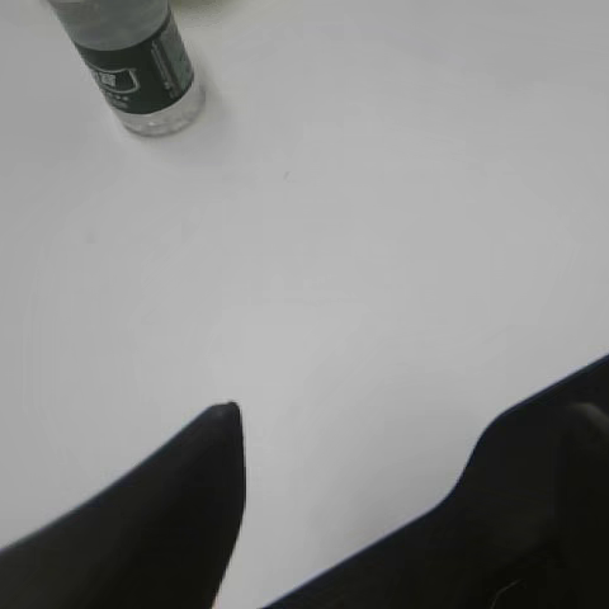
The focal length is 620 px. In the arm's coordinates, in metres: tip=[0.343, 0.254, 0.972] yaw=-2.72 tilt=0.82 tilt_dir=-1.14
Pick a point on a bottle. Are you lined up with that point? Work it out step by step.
Bottle: pixel (128, 43)
Going straight down, the gripper lands at: (392, 540)
Error right in the image ≈ -0.145 m
Error up in the image ≈ 0.245 m
Image right, in the arm's axes = (cos(yaw), sin(yaw)) = (cos(-2.72), sin(-2.72)) = (-0.912, -0.409)
Image up, in the arm's axes = (-sin(yaw), cos(yaw)) = (0.409, -0.912)
Move = error right × image right + error up × image up = -0.145 × (-0.912, -0.409) + 0.245 × (0.409, -0.912) = (0.232, -0.164) m
Goal = tip + move = (0.343, 0.254) + (0.232, -0.164) = (0.575, 0.090) m
Distance to move = √(0.232² + (-0.164)²) = 0.284 m
Lined up (within 0.02 m)? 0.284 ≥ 0.02, so no
